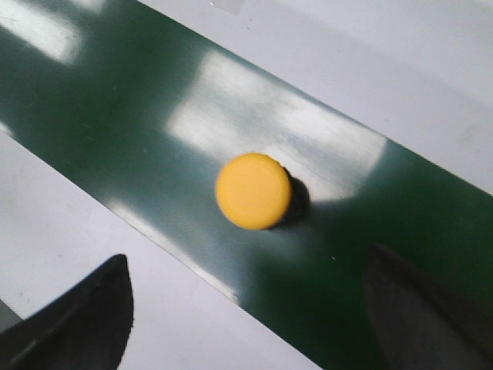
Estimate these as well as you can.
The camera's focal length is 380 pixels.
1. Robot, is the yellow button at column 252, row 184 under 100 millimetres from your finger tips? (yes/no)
yes
